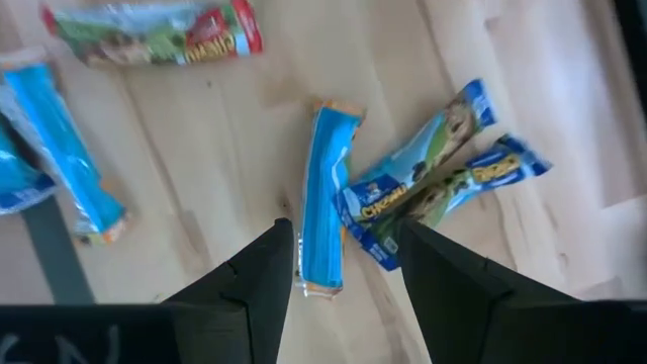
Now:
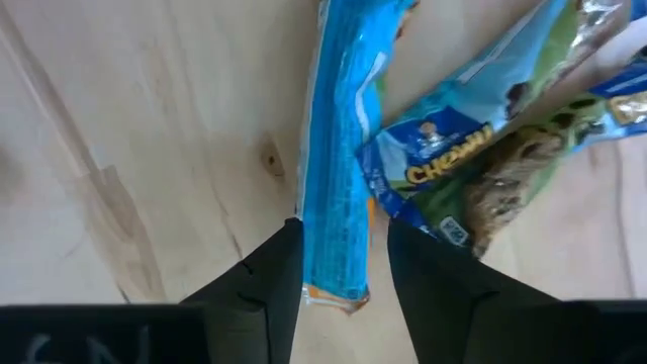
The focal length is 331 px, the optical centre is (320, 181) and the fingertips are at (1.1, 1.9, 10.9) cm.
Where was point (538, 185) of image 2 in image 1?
[437, 217]
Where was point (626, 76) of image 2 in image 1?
[486, 155]
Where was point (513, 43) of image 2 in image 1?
[417, 140]
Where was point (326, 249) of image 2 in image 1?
[316, 256]
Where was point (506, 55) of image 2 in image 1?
[414, 146]
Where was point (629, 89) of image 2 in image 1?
[484, 163]
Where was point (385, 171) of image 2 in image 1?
[349, 210]
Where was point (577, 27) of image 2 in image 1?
[448, 133]
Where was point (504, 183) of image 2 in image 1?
[416, 216]
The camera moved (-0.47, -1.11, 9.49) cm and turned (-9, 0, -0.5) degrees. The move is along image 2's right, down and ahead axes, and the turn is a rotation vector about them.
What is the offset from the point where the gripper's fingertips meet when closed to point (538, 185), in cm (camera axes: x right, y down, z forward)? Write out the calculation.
Same point in image 1: (437, 217)
Lens distortion: small
With the camera's turn undone = (437, 217) rotated by (9, 0, 0.5) degrees = (436, 166)
Disparity in x = 436 − 538 = -102 px
Pixels from centre = 436 − 320 = 116 px
Depth = (focal length × move right − pixels from centre × move ahead) / disparity = (331 × (-0.47) − 116 × 9.49) / (-102) = (-155.57 − 1100.84) / (-102) = -1256.41 / (-102) = 12.3 cm
Right of the camera = (x − centre x) × depth / focal length = (538 − 320) × 12.3 / 331 = 8.1 cm
Down from the camera = (y − centre y) × depth / focal length = (185 − 181) × 12.3 / 331 = 0.1 cm
Offset = (right, down, depth) − fingertips = (8.1, 0.1, 12.3) − (1.1, 1.9, 10.9) = (7.0, -1.8, 1.4) cm
Would closing now pinch that exact spot? no
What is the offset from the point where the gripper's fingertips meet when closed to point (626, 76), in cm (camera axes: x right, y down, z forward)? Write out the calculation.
Same point in image 1: (486, 155)
Lens distortion: small
With the camera's turn undone = (486, 155) rotated by (9, 0, 0.5) degrees = (491, 103)
Disparity in x = 491 − 626 = -135 px
Pixels from centre = 491 − 320 = 171 px
Depth = (focal length × move right − pixels from centre × move ahead) / disparity = (331 × (-0.47) − 171 × 9.49) / (-135) = (-155.57 − 1622.79) / (-135) = -1778.36 / (-135) = 13.2 cm
Right of the camera ≈ 12.4 cm
Down from the camera ≈ -4.2 cm
Offset = (right, down, depth) − fingertips = (12.4, -4.2, 13.2) − (1.1, 1.9, 10.9) = (11.3, -6.1, 2.3) cm
Would closing now pinch that exact spot? no
